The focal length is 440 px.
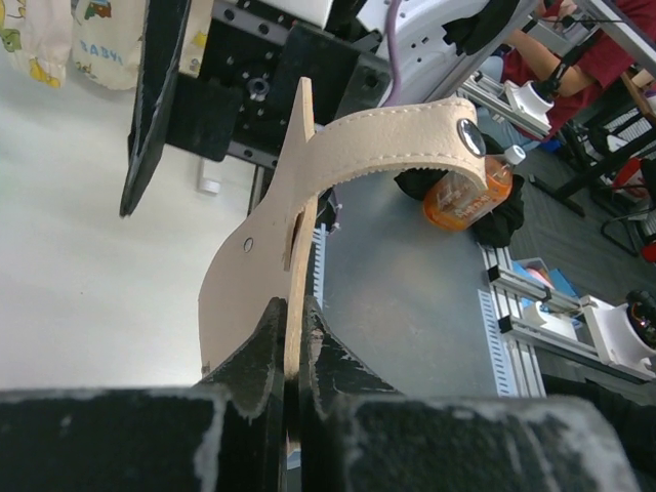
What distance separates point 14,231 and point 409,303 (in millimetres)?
567

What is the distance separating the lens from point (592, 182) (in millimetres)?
4113

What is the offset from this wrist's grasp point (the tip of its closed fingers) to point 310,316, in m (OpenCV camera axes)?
(0.007, 0.000, -0.029)

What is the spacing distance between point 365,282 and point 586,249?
10.744 feet

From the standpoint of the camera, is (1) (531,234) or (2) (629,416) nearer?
(2) (629,416)

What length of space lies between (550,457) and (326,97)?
24.7 centimetres

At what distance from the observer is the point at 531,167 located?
3.711 metres

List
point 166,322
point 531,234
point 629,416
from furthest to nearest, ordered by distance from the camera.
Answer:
point 531,234, point 629,416, point 166,322

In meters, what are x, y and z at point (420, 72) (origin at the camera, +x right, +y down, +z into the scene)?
(0.116, -0.219, 0.567)

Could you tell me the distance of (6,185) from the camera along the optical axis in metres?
0.486

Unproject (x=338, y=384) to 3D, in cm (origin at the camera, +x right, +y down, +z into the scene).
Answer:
(0.2, 2.4, 7.7)

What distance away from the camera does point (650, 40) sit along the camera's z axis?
0.911m

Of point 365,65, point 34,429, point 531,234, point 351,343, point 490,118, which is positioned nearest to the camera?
point 34,429

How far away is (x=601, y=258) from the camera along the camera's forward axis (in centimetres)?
345.7

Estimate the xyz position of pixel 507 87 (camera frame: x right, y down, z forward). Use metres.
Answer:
(0.585, -0.518, 1.484)

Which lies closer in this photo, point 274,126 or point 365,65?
point 365,65

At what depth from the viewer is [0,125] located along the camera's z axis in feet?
1.701

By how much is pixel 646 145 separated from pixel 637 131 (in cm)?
76.7

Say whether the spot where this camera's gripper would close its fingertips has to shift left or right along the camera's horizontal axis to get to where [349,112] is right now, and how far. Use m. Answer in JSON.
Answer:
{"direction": "right", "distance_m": 0.023}

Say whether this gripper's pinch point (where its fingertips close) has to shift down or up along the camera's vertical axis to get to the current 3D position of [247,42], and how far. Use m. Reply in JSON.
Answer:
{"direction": "up", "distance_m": 0.135}

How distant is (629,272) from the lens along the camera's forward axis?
3.636 metres

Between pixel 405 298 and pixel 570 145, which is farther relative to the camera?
pixel 570 145

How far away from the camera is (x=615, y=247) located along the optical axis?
3.746m

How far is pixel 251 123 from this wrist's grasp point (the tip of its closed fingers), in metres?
0.172

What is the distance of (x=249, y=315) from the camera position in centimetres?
16.8

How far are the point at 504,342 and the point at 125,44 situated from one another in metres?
0.771
